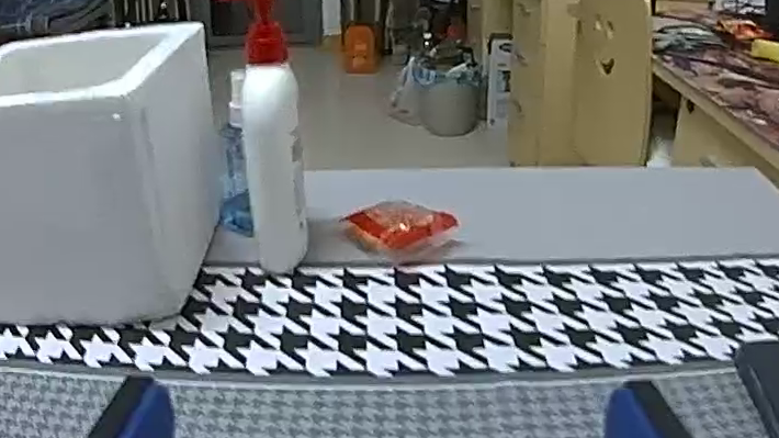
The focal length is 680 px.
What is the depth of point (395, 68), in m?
3.56
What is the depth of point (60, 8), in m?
2.93
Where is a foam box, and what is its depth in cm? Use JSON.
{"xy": [68, 173], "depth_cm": 36.0}
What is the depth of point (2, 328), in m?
0.41
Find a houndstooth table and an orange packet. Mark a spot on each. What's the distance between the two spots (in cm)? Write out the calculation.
Houndstooth table: pixel (496, 316), depth ≈ 43.2 cm
Orange packet: pixel (401, 224), depth ≈ 49.2 cm
Offset across the image ≈ 8.5 cm
Depth offset = 49.2 - 43.2 = 6.0 cm
Total distance = √(offset across the image² + depth offset²) = √(8.5² + 6.0²) = 10.4 cm
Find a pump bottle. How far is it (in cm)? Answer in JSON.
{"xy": [270, 141], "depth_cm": 43.2}
